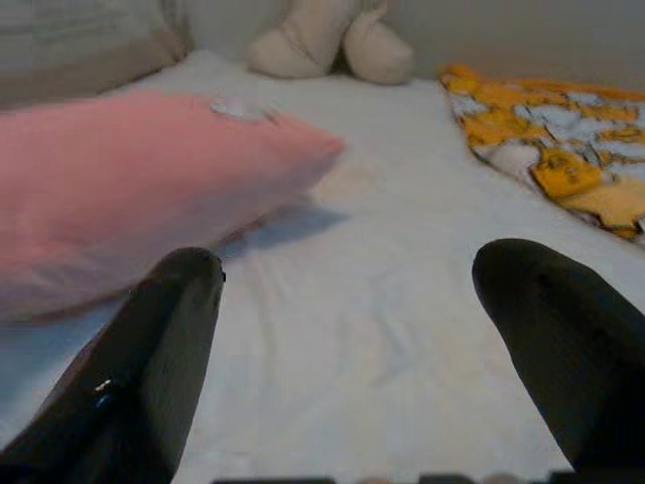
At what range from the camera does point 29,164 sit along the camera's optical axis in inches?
11.78

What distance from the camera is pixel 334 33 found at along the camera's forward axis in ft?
3.508

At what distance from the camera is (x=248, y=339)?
34.3 cm

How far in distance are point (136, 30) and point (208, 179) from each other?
82.4cm

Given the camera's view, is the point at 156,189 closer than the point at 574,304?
No

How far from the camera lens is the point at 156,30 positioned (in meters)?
1.066

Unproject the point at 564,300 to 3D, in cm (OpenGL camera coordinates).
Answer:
(4.3, -1.1, -7.2)

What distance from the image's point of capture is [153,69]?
1.052 m

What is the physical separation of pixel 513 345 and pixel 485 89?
3.621 feet

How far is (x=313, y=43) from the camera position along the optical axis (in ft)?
3.526

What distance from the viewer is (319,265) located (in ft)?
1.412

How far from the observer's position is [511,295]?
8.9 cm

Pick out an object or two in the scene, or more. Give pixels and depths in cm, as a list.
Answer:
- pillow (121,192): 31.9 cm

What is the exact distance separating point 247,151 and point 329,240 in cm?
14.1

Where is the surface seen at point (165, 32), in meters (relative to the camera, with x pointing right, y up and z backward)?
(-0.415, 0.552, -1.110)

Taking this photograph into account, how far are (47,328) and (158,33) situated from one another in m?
0.972

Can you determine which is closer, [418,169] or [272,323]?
[272,323]

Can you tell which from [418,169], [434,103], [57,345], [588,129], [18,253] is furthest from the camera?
[434,103]
